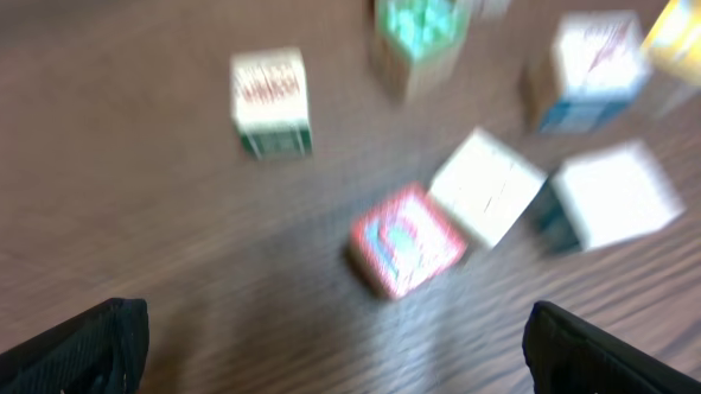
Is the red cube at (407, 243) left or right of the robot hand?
right
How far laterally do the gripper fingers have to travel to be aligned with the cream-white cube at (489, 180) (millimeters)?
60 millimeters to the right
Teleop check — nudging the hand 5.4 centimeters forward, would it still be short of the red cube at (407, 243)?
no
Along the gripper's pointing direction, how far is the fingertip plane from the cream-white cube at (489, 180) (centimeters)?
5.3 centimeters
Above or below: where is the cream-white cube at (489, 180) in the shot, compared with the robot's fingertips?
above
